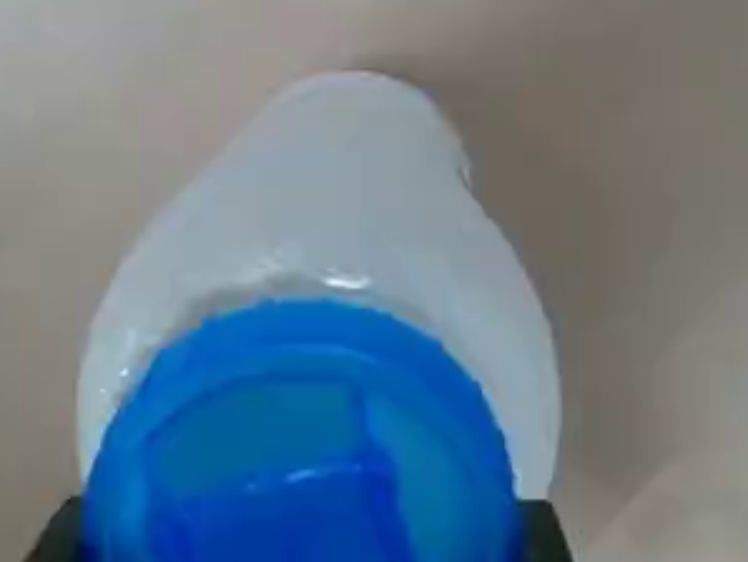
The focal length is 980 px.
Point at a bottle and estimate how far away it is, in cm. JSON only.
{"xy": [320, 407], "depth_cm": 13.0}
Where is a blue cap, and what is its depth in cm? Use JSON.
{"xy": [302, 508], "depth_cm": 12.6}
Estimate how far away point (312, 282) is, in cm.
15.0
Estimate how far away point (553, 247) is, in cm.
39.1
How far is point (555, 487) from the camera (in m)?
0.415
